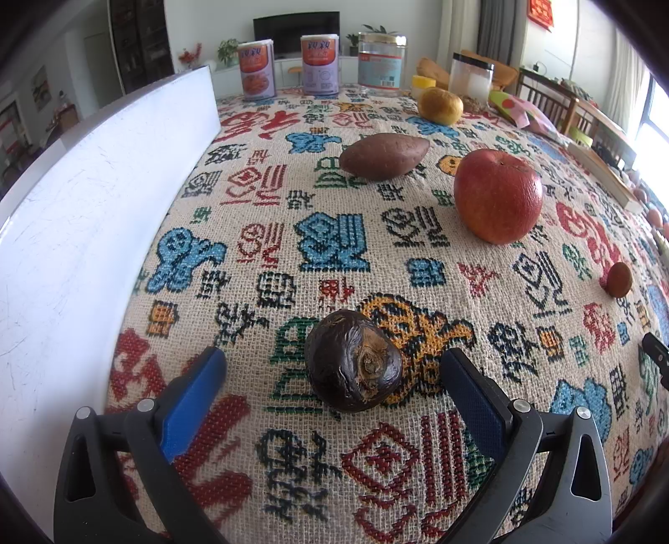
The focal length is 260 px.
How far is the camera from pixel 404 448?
0.281 feet

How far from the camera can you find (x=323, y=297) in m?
0.130

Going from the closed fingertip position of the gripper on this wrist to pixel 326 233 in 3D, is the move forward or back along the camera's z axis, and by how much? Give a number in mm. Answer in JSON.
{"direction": "forward", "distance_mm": 27}

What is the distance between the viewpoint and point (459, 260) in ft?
0.470

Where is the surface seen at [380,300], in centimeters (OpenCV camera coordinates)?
(2.5, 1.2, 12.9)

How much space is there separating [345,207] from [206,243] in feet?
0.318

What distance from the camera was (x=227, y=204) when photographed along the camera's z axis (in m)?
0.179

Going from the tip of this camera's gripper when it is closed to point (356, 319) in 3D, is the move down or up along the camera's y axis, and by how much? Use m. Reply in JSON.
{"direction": "up", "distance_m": 0.019}

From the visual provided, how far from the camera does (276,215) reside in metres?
0.169

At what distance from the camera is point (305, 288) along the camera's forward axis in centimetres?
13.4

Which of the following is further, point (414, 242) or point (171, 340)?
point (414, 242)

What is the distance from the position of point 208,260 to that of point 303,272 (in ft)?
0.202

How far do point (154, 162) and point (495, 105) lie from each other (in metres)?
0.592

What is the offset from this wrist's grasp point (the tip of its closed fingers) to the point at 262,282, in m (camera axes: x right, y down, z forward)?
(-0.037, -0.032, 0.005)

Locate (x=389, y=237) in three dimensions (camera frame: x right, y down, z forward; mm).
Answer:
(36, -24, 155)

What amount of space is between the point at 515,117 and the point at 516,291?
43.4 centimetres

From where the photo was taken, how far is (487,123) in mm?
329

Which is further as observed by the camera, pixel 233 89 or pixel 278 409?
pixel 233 89

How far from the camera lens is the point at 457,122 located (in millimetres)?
311

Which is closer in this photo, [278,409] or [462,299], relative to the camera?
[278,409]

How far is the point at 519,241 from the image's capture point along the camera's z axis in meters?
0.156

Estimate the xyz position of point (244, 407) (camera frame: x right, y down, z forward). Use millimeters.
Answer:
(-37, 56, 97)

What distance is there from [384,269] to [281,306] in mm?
59

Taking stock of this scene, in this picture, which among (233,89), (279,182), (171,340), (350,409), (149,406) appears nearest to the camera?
(149,406)

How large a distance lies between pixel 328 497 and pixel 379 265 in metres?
0.119

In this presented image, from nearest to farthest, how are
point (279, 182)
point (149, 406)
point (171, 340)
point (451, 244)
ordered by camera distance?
point (149, 406) → point (171, 340) → point (451, 244) → point (279, 182)

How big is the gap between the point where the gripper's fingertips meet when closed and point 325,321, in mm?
42
